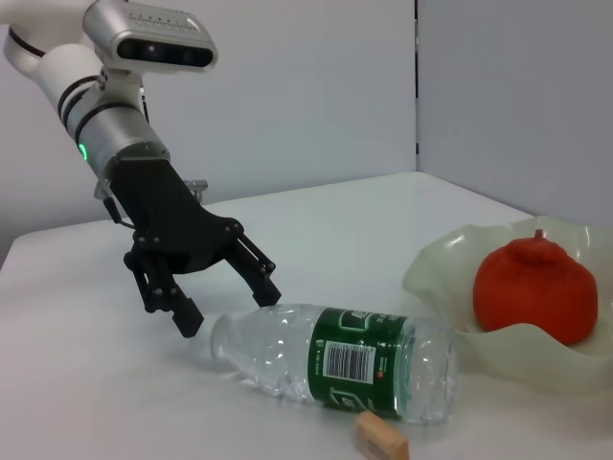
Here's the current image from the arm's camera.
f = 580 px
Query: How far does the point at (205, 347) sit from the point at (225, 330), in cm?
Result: 2.0 centimeters.
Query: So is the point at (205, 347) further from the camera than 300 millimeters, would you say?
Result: Yes.
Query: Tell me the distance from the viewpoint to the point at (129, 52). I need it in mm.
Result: 389 millimeters.
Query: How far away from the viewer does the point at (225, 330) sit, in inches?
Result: 15.7 inches.
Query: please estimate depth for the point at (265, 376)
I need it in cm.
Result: 38.1 centimeters.
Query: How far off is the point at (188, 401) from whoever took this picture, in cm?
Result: 39.4 centimeters.
